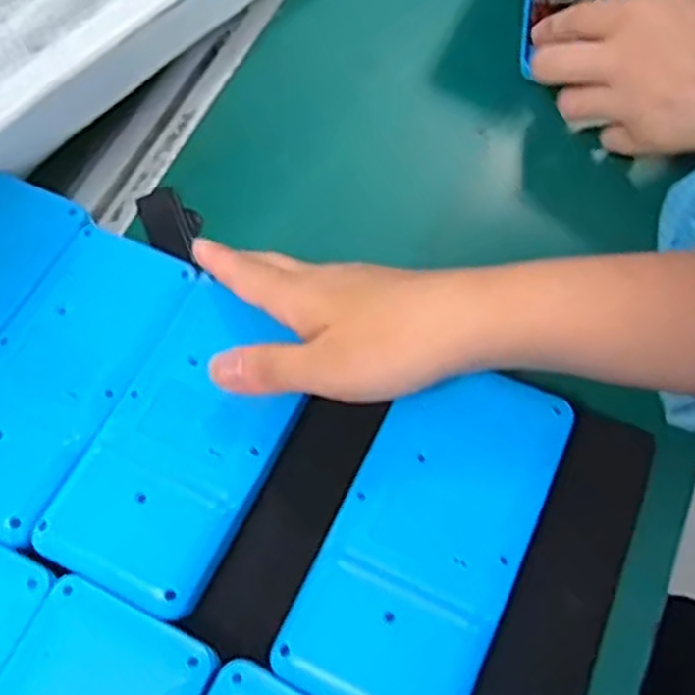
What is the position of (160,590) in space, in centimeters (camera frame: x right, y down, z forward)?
(-7.0, 9.1, 30.1)

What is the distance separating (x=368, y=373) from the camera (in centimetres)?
29.0

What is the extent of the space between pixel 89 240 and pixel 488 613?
244mm

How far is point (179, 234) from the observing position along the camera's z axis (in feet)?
1.320

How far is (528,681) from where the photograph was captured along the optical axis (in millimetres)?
284

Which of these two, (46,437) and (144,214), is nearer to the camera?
(46,437)

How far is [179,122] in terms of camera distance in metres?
0.435

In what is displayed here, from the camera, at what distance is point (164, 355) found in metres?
0.344

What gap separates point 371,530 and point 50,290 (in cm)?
18.6

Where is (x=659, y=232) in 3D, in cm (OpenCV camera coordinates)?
(13.9, -5.1, 33.5)

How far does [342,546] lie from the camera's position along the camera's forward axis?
0.982 feet

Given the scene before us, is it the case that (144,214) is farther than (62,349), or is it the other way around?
(144,214)

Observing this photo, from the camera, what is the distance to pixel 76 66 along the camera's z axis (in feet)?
1.276

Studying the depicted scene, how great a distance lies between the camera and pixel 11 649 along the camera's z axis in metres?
0.301

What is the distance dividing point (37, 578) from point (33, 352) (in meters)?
0.097

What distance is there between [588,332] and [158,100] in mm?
301

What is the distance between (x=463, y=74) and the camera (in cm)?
43.4

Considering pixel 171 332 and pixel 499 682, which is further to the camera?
pixel 171 332

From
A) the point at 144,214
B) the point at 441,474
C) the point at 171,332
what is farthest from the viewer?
the point at 144,214

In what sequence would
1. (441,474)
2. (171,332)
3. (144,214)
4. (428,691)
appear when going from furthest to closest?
1. (144,214)
2. (171,332)
3. (441,474)
4. (428,691)

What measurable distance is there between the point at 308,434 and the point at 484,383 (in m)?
0.076

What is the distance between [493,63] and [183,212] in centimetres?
19.2

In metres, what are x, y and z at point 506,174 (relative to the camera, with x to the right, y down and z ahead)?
(0.083, -0.091, 0.397)
